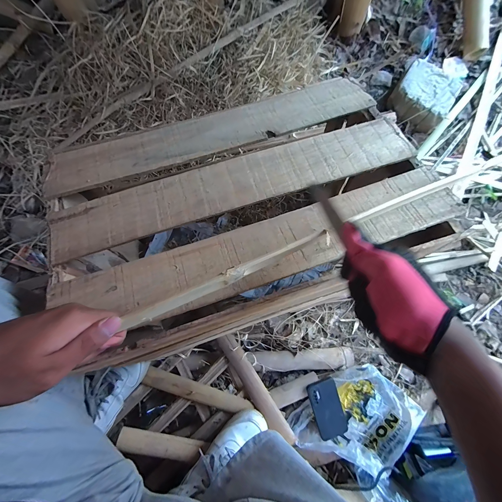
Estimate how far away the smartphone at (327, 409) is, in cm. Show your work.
Edges: (318, 380), (337, 437)
True span across the view ≈ 15.8 cm
Apparent span = sqrt((337 - 318)^2 + (437 - 380)^2) = 60 px
Focal length ≈ 230 px
Depth = focal length * true span / apparent span = 230 * 15.8 / 60 = 60.6 cm
